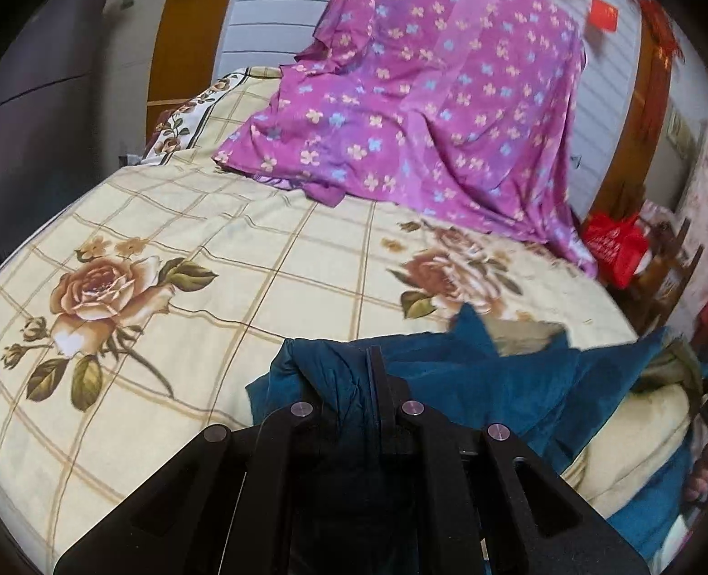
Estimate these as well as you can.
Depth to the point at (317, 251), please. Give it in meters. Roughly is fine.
Somewhere near 0.39 meters.
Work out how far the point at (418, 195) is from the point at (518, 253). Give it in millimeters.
About 305 millimeters apart.
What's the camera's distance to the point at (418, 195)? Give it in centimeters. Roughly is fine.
I'd estimate 71 centimeters.
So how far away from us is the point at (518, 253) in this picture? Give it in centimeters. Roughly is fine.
The depth is 60 centimeters.
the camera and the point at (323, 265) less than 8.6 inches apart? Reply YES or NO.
NO
